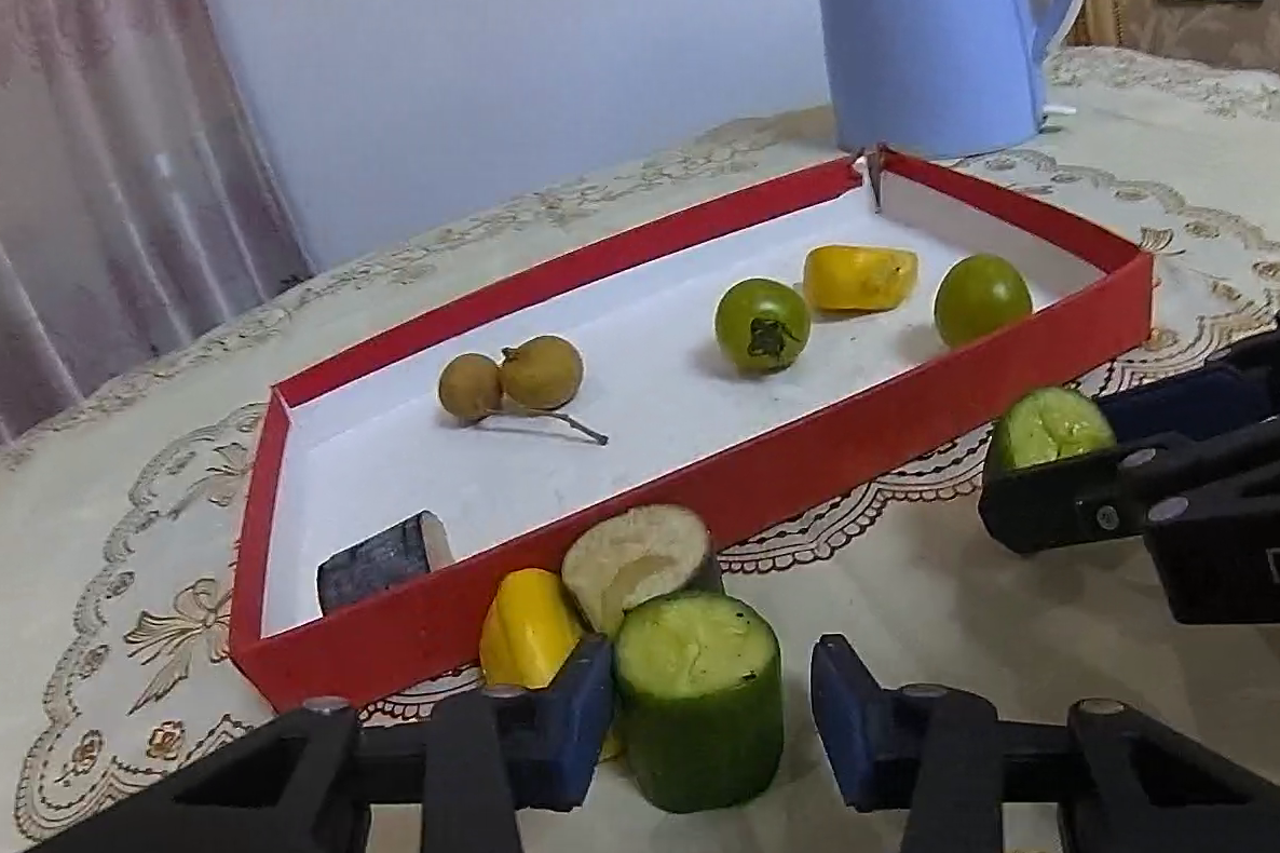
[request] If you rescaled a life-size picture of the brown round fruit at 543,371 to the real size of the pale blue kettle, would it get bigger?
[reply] Yes
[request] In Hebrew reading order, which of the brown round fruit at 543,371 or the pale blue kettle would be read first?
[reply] The pale blue kettle
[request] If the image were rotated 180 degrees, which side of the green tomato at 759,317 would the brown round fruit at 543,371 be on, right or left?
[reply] Right
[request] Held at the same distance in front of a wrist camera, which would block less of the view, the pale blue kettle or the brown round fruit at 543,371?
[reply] The brown round fruit
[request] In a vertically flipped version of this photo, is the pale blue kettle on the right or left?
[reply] Right
